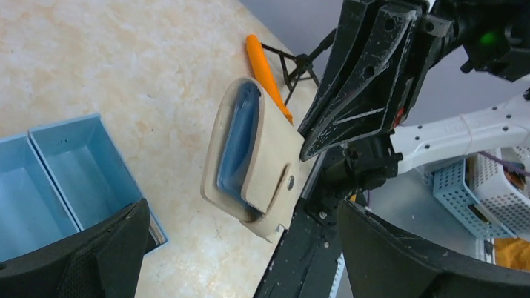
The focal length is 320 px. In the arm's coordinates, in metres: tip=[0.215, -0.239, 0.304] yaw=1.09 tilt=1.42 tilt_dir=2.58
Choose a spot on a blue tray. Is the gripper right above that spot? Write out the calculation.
Blue tray: pixel (11, 210)
Where the gripper would land: (123, 293)
Offset right in the picture ≈ -0.133 m
Offset up in the picture ≈ 0.072 m
Picture right, in the arm's axes = (cos(yaw), sin(yaw)) = (cos(1.09), sin(1.09)) = (0.462, 0.887)
Picture up, in the arm's axes = (-sin(yaw), cos(yaw)) = (-0.887, 0.462)
Move = offset right × picture right + offset up × picture up = -0.133 × (0.462, 0.887) + 0.072 × (-0.887, 0.462) = (-0.125, -0.085) m
Goal = tip + move = (0.215, -0.239) + (-0.125, -0.085) = (0.090, -0.324) m
Distance to move = √((-0.125)² + (-0.085)²) = 0.151 m
Lined up (within 0.02 m)? 0.151 ≥ 0.02, so no
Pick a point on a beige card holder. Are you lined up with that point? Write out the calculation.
Beige card holder: pixel (270, 192)
Where the gripper would land: (123, 293)
Offset right in the picture ≈ 0.031 m
Offset up in the picture ≈ 0.025 m
Picture right, in the arm's axes = (cos(yaw), sin(yaw)) = (cos(1.09), sin(1.09)) = (0.462, 0.887)
Picture up, in the arm's axes = (-sin(yaw), cos(yaw)) = (-0.887, 0.462)
Move = offset right × picture right + offset up × picture up = 0.031 × (0.462, 0.887) + 0.025 × (-0.887, 0.462) = (-0.008, 0.039) m
Goal = tip + move = (0.215, -0.239) + (-0.008, 0.039) = (0.207, -0.200) m
Distance to move = √((-0.008)² + 0.039²) = 0.040 m
Lined up (within 0.02 m)? 0.040 ≥ 0.02, so no
